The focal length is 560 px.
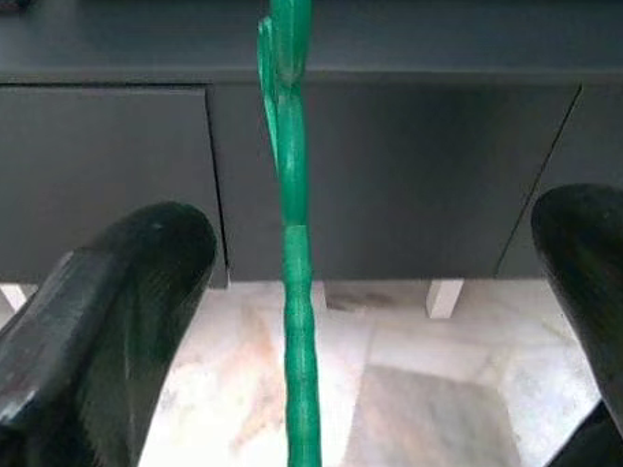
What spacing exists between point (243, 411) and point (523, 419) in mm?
452

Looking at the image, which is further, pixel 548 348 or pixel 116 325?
pixel 548 348

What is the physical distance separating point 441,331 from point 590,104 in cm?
52.8

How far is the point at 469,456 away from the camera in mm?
861

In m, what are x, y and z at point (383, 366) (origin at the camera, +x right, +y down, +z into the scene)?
(0.124, 0.228, 0.959)

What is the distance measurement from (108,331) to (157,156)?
0.574 metres

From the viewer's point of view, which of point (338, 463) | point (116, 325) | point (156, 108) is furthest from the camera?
point (338, 463)

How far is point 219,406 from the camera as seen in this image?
2.964 feet

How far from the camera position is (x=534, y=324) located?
1.022m

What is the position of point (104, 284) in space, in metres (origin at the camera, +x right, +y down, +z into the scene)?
(-0.025, 0.006, 0.066)

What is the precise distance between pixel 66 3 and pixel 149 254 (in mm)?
642

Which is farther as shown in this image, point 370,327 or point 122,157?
point 370,327

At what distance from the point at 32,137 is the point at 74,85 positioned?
0.282ft

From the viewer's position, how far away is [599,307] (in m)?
0.084

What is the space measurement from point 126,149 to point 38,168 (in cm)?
11.0

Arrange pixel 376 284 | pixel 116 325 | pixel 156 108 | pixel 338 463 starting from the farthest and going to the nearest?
pixel 376 284, pixel 338 463, pixel 156 108, pixel 116 325

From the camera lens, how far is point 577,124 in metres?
0.605

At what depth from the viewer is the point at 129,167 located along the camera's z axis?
0.620 meters

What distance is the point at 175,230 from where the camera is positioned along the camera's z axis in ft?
0.291

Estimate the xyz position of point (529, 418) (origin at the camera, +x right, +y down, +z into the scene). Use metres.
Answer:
(0.352, 0.299, 0.901)

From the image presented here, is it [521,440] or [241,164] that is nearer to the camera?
[241,164]

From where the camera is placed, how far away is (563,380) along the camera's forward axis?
94.7 centimetres

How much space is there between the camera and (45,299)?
6.4 cm
